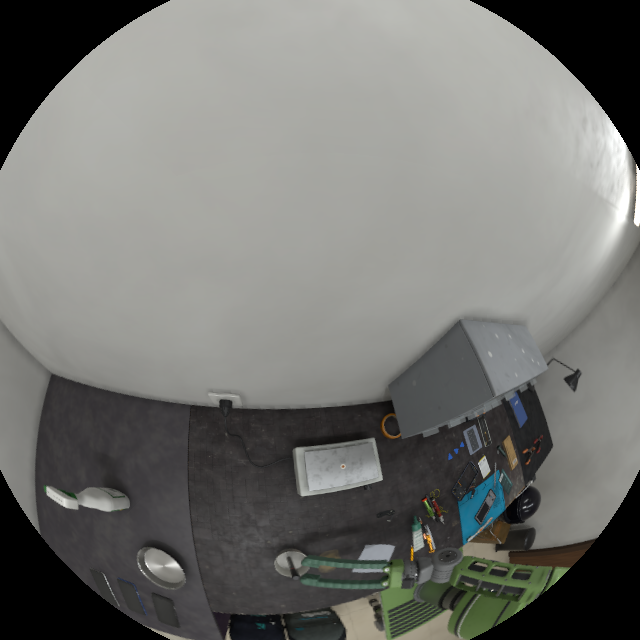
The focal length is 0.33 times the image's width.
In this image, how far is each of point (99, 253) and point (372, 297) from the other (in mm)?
351

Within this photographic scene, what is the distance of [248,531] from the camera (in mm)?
346

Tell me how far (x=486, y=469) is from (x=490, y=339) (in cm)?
76.6

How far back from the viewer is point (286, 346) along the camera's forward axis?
0.34 meters

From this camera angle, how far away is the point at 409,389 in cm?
47.0

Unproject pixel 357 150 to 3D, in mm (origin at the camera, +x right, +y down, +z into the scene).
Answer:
(30, -134, 129)

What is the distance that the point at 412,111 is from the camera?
0.323 ft

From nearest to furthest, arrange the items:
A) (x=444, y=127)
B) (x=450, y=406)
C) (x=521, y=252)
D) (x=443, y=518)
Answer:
1. (x=444, y=127)
2. (x=521, y=252)
3. (x=450, y=406)
4. (x=443, y=518)

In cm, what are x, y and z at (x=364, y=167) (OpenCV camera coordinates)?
(3.7, -12.5, 14.1)

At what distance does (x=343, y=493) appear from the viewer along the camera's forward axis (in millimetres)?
479

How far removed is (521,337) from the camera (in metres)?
0.39

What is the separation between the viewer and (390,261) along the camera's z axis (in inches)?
8.88

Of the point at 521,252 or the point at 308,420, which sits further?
the point at 308,420

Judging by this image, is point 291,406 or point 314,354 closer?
point 314,354

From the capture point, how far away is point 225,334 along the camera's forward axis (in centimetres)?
29.1

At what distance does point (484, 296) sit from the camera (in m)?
0.30

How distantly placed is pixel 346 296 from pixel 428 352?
27.8cm

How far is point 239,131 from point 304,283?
169 millimetres

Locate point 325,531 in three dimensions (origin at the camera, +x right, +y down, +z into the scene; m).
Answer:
(0.016, 0.598, 0.389)

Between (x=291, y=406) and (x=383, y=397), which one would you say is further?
(x=383, y=397)

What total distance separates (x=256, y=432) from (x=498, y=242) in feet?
2.31

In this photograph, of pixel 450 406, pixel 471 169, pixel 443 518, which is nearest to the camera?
pixel 471 169

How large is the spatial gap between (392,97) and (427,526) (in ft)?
3.22
